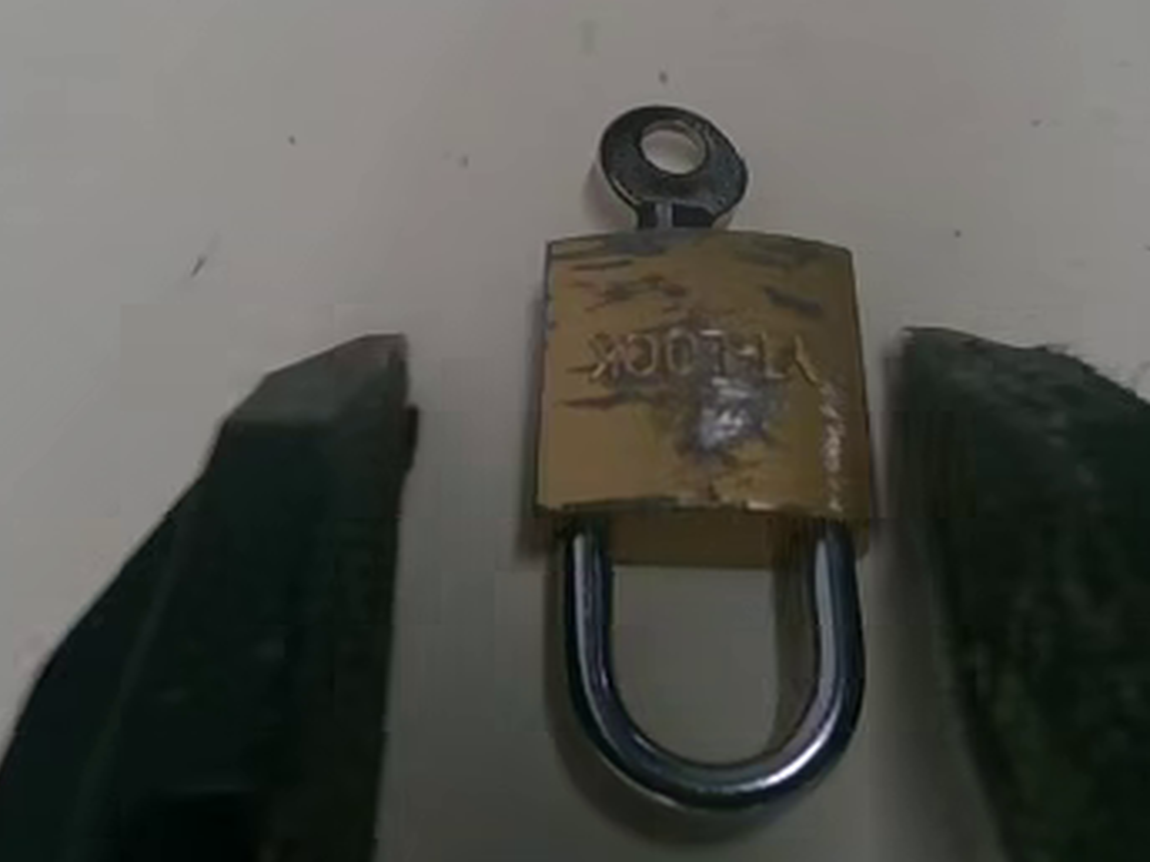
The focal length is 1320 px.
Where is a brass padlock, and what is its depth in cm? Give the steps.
Position in the image: (700, 349)
Edges: (536, 459), (870, 459)
Span in pixels = 870 - 536 = 334 px
Real span ≈ 2.3 cm
Depth = focal length × real span / span in pixels = 1320 × 2.3 / 334 = 9.1 cm
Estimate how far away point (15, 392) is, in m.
0.10
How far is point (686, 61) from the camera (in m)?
0.12
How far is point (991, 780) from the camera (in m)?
0.09
